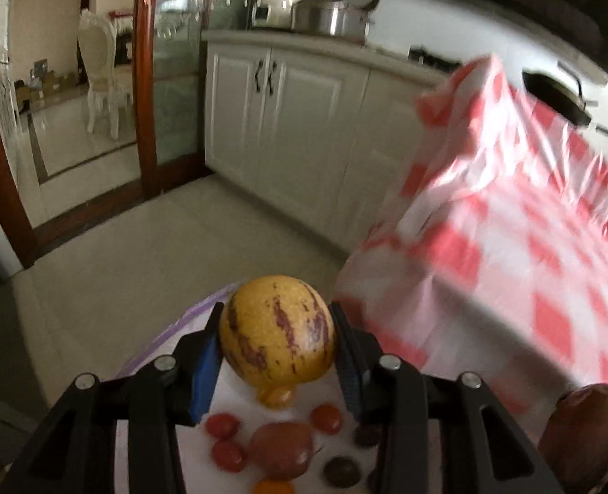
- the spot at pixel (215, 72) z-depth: 1008 mm.
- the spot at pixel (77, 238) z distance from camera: 950 mm.
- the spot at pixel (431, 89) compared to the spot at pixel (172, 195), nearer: The spot at pixel (431, 89).
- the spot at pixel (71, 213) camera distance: 1018 mm.
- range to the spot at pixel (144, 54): 845 mm.
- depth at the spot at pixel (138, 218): 1124 mm.
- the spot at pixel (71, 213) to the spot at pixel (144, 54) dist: 838 mm.
